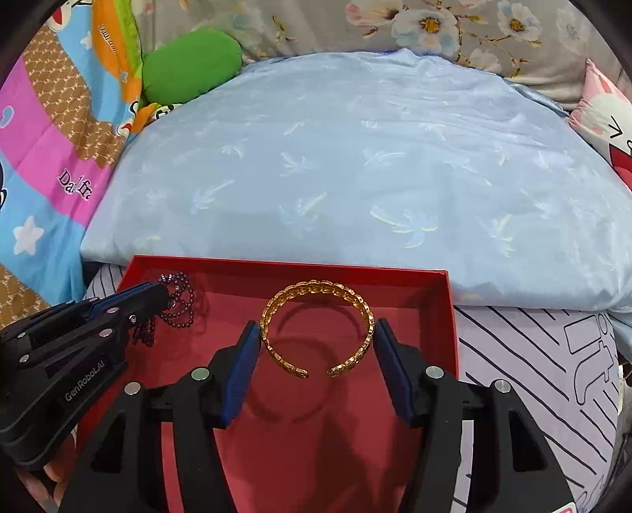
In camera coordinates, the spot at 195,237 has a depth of 18.6 centimeters.
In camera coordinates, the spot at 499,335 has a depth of 13.9 centimeters.
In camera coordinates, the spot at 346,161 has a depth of 21.7 centimeters.
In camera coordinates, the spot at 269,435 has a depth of 12.6 centimeters.
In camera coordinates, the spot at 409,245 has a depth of 15.8 centimeters.
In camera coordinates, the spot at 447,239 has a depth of 15.5 centimeters.
